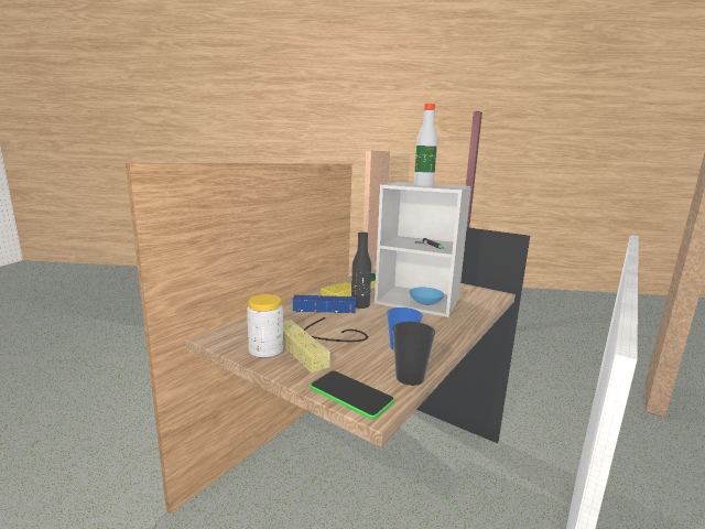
From the camera, how far is the bottle at column 361, row 273? Measure in meters. Number only. 1.19
depth from camera for the cup at column 412, row 351
Measure in meters. Number only. 0.79
Which of the two, the phone at column 353, row 393 or the box at column 324, row 303, is further from the camera? box
Would you say pixel column 329, row 270 lies more than 2.8 m from where the camera is? no
Pixel column 95, row 444 — depth? Measure in meters. Number only. 1.52
